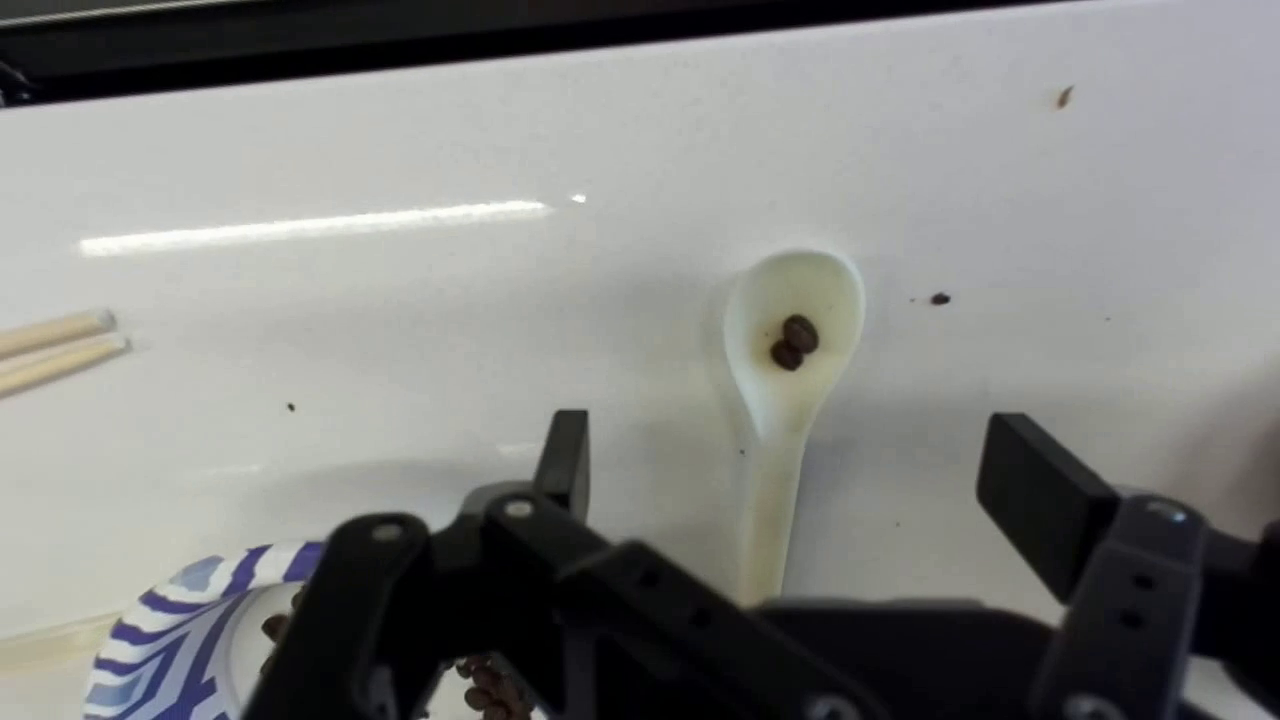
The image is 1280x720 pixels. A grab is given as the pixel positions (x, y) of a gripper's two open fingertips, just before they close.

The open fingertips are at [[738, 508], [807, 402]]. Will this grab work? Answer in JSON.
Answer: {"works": false, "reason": "too_narrow"}

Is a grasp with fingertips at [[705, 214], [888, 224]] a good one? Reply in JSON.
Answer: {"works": false, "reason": "slips"}

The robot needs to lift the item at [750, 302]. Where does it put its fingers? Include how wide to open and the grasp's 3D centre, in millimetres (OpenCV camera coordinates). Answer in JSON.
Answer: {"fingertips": [[704, 460], [839, 453]], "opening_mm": 39, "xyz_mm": [37, 27, 212]}

